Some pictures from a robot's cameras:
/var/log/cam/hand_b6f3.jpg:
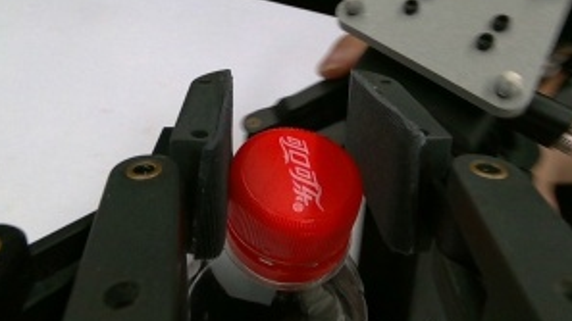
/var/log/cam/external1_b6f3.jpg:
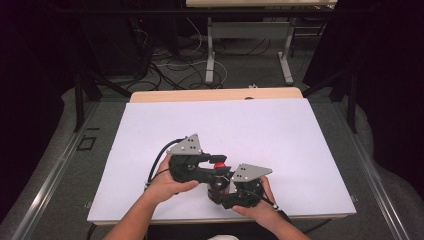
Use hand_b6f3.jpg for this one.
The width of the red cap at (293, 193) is 1.1 inches.
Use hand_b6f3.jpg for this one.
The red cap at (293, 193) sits 3.7 inches from the camera.
